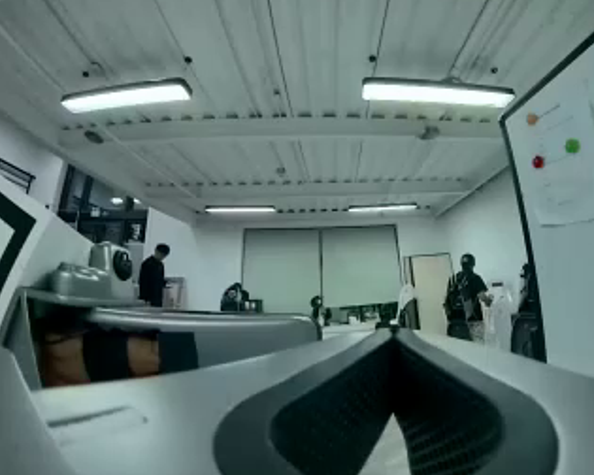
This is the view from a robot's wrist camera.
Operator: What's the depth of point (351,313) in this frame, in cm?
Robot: 484.9cm
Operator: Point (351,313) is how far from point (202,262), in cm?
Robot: 284.6cm
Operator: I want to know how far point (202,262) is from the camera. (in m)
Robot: 5.563m
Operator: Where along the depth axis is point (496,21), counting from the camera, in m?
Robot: 1.219m
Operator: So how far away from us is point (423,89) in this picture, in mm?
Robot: 1636mm
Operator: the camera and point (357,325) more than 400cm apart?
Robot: yep
